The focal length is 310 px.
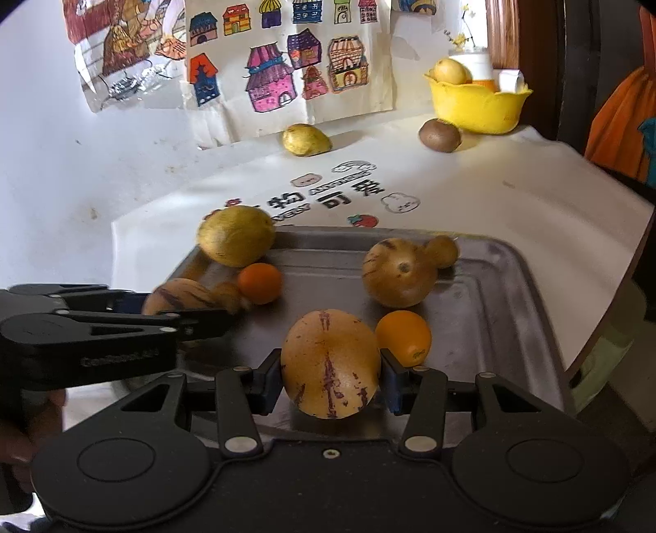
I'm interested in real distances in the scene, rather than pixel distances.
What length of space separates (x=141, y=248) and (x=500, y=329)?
1.269 ft

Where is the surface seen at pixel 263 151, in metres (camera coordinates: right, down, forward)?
(-0.111, -0.214, 0.458)

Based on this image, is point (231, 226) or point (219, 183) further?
point (219, 183)

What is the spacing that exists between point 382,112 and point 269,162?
0.25 metres

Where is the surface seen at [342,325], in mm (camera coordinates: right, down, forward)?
(4, 16, 117)

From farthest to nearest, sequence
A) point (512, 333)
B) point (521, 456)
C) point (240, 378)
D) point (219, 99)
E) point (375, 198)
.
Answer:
point (219, 99)
point (375, 198)
point (512, 333)
point (240, 378)
point (521, 456)

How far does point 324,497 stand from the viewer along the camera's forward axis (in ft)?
0.14

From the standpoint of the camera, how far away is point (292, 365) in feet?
0.37

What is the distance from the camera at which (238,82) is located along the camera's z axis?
0.37m

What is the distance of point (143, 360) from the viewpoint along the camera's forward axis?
4.34 inches

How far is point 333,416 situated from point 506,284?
0.18 metres

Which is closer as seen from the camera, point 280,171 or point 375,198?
point 375,198

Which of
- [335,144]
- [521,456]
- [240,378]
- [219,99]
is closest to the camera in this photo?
[521,456]

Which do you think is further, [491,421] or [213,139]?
[213,139]

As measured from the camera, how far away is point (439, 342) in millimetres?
195

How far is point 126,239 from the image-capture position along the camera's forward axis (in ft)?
1.14

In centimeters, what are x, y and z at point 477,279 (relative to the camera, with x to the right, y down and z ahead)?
(11.9, -0.3, 23.0)

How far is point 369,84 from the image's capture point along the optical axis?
1.534ft

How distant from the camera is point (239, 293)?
0.23 metres

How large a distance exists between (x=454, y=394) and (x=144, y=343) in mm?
119

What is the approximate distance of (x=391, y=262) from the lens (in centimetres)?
19.9

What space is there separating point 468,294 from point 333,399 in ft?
0.52
